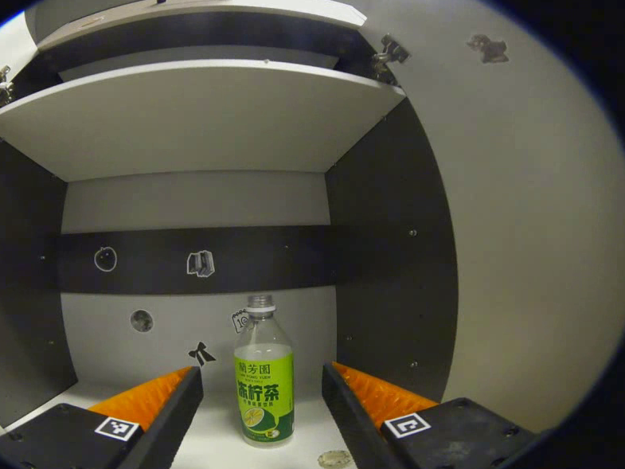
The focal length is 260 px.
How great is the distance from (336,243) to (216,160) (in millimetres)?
252

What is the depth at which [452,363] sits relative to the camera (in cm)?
16.9

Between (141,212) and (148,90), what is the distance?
0.24 m

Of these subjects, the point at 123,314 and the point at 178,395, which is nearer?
the point at 178,395

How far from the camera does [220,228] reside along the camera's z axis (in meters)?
0.38

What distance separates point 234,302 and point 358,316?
0.19 m

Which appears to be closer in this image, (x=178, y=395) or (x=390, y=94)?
(x=178, y=395)

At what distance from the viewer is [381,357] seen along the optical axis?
0.951ft

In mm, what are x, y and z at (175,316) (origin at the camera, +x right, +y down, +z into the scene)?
(-208, 145, 333)

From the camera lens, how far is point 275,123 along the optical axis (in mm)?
294

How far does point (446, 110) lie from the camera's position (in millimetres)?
179

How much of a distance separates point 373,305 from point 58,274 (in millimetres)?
506

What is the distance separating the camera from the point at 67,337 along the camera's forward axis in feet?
0.80

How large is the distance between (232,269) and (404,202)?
0.27m

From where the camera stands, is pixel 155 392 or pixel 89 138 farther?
pixel 89 138

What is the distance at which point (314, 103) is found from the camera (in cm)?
26.2

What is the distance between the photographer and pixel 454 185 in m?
0.19

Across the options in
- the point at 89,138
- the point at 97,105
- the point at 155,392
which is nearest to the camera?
the point at 155,392

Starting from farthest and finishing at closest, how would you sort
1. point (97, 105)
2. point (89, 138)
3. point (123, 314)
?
point (123, 314), point (89, 138), point (97, 105)

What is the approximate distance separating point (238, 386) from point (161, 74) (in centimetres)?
36.2

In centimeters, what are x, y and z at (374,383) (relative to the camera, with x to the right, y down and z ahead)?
(3.9, 8.9, 11.3)

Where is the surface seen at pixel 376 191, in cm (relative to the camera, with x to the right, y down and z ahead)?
(8.6, -6.3, 32.3)

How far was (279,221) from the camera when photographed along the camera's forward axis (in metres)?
0.43
